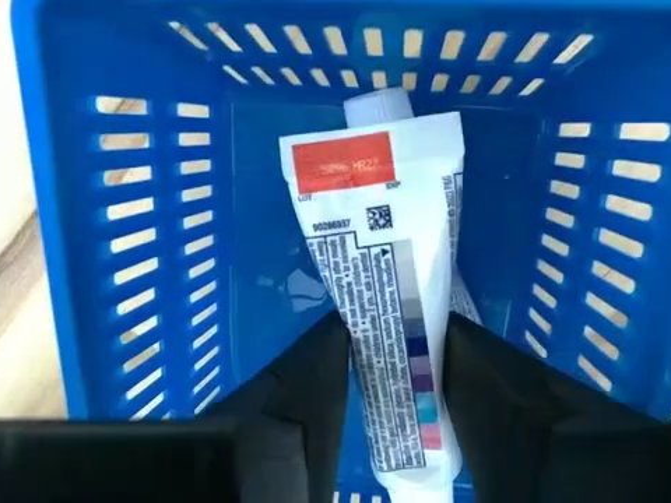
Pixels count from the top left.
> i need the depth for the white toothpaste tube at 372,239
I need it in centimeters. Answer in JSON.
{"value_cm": 9}
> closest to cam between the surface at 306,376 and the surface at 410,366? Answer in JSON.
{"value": "surface at 306,376"}
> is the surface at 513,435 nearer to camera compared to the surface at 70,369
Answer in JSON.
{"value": true}
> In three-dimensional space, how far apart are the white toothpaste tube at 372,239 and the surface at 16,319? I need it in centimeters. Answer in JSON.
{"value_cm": 14}
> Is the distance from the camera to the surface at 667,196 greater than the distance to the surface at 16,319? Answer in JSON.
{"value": false}
